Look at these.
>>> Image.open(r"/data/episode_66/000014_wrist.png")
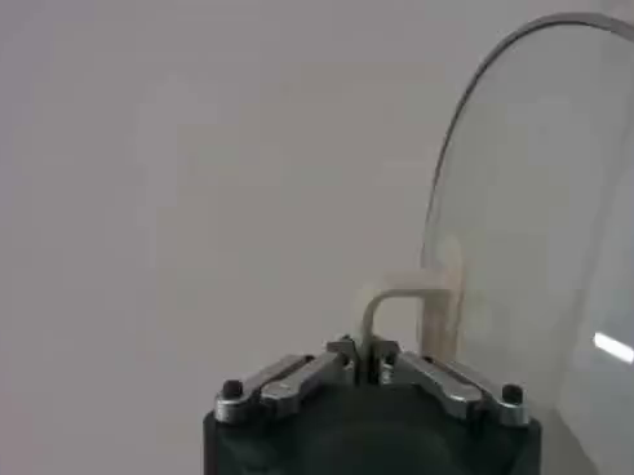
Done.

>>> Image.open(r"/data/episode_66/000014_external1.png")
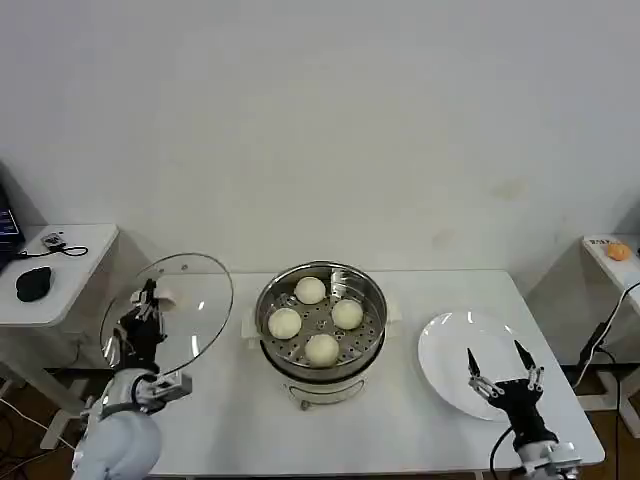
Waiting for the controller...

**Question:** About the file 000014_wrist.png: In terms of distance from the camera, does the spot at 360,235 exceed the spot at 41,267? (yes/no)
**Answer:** no

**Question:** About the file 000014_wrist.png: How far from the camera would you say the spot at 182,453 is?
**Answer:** 69.2 cm

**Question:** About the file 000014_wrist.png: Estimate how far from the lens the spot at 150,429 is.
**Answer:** 69.3 cm

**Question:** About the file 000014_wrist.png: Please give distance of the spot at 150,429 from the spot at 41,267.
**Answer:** 30.2 cm

